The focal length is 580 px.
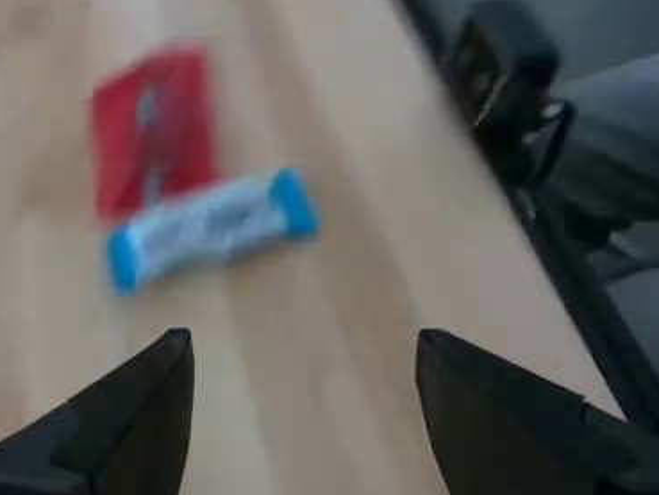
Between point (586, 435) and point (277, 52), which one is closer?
point (586, 435)

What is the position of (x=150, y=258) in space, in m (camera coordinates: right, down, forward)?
(-0.078, 0.005, 0.246)

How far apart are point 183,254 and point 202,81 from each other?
111 millimetres

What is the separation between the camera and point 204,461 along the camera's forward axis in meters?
0.217

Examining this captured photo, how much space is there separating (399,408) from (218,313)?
0.084m

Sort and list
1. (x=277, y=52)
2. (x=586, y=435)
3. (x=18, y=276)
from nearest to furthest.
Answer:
(x=586, y=435)
(x=18, y=276)
(x=277, y=52)

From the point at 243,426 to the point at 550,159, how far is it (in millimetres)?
184

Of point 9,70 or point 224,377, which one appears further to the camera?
point 9,70

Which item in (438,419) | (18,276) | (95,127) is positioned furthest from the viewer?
(95,127)

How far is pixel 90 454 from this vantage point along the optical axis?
2.32 inches

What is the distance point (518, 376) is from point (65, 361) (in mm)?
201

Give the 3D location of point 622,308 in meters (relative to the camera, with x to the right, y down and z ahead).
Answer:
(0.125, 0.026, 0.268)

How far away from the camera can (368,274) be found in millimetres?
263

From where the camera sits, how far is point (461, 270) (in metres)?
0.268

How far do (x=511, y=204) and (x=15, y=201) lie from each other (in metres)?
0.240

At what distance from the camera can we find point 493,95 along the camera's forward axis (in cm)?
27.1

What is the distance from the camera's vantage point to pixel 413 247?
0.892 ft

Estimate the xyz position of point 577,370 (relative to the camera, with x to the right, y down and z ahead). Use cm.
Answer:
(10.0, 5.0, 24.9)

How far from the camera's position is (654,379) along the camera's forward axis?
0.248 m

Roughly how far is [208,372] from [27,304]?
8.8 cm

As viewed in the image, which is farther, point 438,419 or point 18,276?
point 18,276

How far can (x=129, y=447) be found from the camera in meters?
0.066

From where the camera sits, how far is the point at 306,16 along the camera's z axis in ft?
1.133
